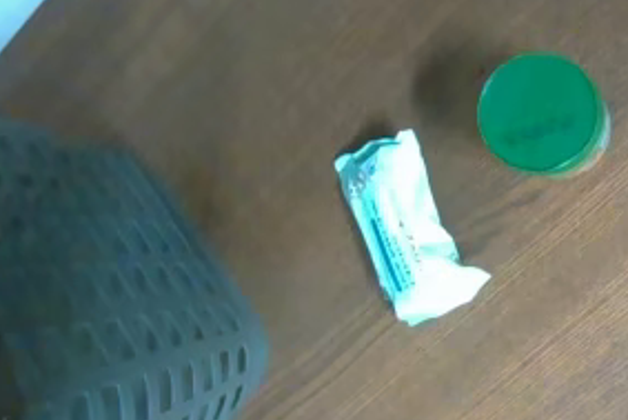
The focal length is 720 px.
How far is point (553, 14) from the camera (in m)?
0.481
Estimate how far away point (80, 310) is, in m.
0.356
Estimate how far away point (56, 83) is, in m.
0.625
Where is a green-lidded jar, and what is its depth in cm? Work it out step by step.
Location: (542, 112)
Edges: (478, 115), (609, 115)
Size in pixels = 609 - 478 = 131 px
Real size ≈ 7.0 cm
Depth = focal length × real size / size in pixels = 720 × 7.0 / 131 = 38.5 cm
